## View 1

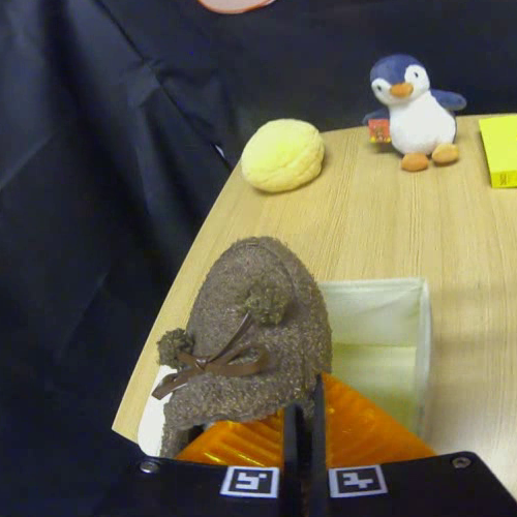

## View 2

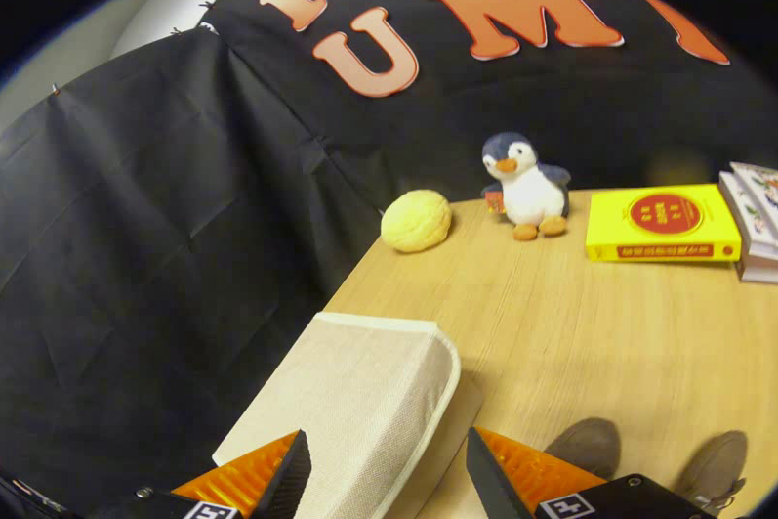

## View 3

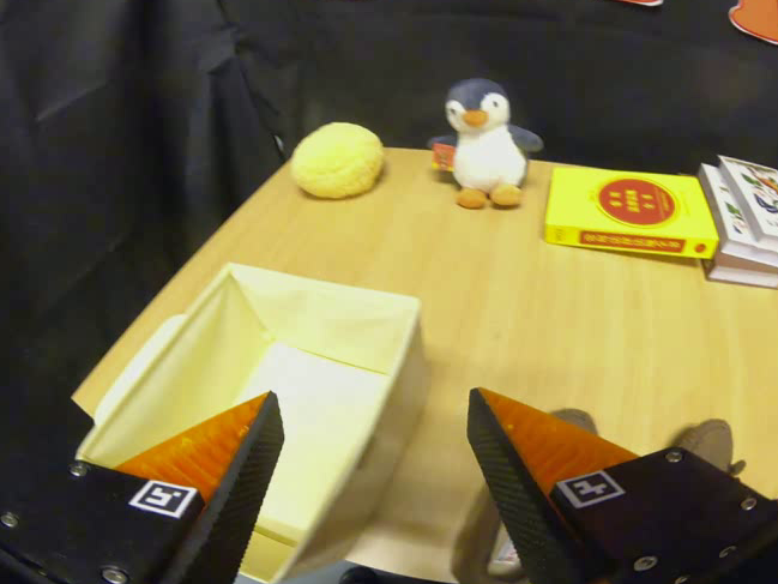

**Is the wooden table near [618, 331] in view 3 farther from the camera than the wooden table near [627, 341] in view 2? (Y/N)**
Y.

